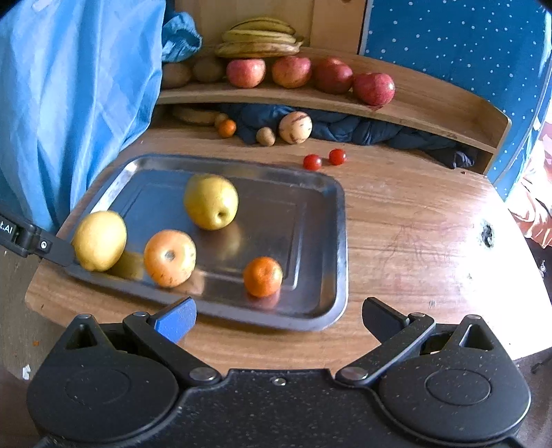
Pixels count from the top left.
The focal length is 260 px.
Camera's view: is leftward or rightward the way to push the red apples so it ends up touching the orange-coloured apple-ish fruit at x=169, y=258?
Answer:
Leftward
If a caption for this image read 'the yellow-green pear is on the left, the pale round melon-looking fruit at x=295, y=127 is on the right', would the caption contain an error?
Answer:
No
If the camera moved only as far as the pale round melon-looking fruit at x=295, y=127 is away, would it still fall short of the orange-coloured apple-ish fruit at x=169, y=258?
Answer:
No
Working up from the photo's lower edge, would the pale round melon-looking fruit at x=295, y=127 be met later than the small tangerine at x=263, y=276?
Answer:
Yes
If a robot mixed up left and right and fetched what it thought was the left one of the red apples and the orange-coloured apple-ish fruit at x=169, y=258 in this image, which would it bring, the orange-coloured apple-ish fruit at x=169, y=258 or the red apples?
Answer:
The red apples
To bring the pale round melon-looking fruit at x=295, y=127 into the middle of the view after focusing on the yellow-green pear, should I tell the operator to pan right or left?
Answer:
Right
